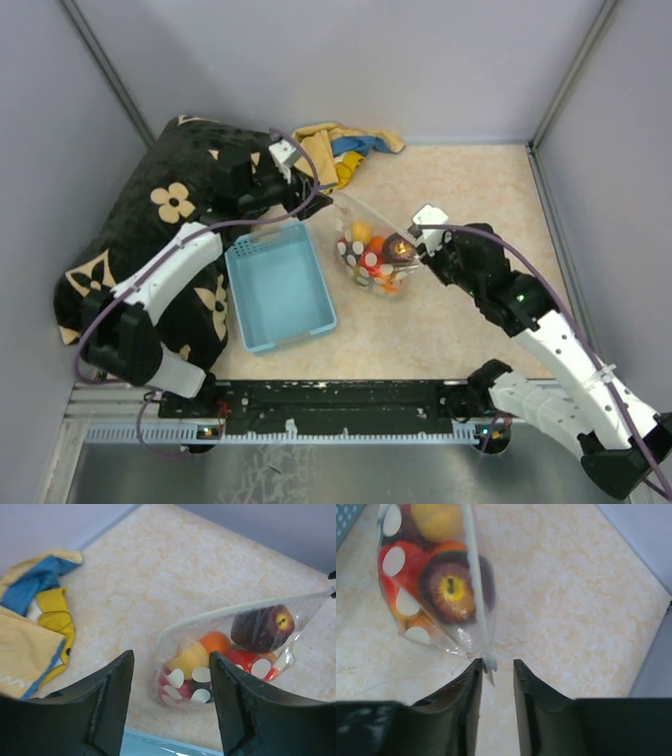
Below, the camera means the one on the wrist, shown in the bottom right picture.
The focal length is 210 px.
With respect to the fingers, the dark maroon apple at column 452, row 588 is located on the left.
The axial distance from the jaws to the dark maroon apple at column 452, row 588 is 5.3 centimetres.
